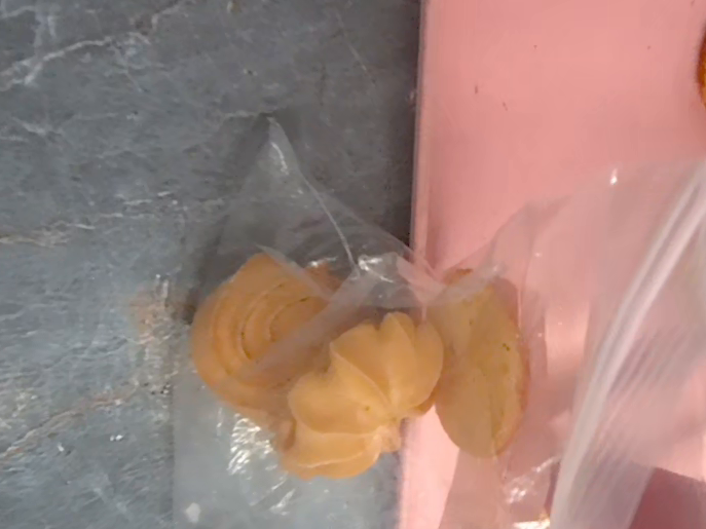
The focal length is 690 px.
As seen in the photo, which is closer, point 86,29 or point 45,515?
point 86,29

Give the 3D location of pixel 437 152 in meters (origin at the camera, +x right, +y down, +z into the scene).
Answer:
(0.023, -0.027, 0.179)

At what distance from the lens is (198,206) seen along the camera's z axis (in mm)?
175

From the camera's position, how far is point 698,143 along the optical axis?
19.6cm

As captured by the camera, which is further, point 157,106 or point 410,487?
point 410,487

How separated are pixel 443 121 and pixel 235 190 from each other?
0.172 ft

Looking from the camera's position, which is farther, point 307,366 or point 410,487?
point 410,487

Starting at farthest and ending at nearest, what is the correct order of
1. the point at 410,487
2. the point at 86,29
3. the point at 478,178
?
the point at 410,487 → the point at 478,178 → the point at 86,29

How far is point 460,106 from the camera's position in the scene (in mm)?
176

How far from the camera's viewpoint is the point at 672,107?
0.189 m

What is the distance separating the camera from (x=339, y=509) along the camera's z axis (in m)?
0.216

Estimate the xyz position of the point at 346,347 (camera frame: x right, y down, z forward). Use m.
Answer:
(0.000, 0.018, 0.160)

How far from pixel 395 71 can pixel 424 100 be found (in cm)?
1.2

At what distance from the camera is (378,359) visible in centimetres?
16.0

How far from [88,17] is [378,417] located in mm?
96

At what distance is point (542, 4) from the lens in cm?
17.1

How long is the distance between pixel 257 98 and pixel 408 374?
6.8 centimetres

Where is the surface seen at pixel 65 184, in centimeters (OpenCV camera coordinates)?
(-5.8, -1.5, 16.8)

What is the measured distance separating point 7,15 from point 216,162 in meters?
0.044

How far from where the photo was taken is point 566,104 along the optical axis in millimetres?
182

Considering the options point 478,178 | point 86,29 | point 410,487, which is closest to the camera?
point 86,29

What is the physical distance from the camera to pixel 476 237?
0.190m

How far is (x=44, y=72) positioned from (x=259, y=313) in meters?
0.061
